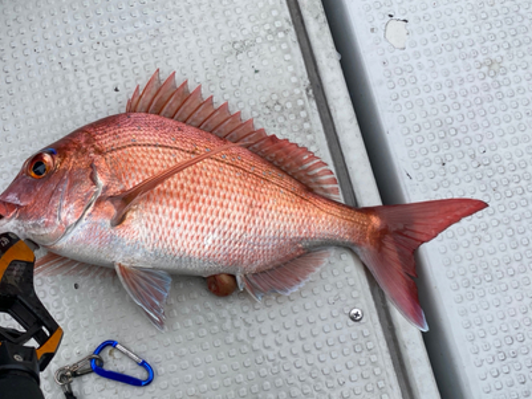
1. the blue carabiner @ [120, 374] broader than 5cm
nope
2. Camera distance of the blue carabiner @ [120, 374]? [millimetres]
516mm
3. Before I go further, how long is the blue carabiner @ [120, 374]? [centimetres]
5.2cm
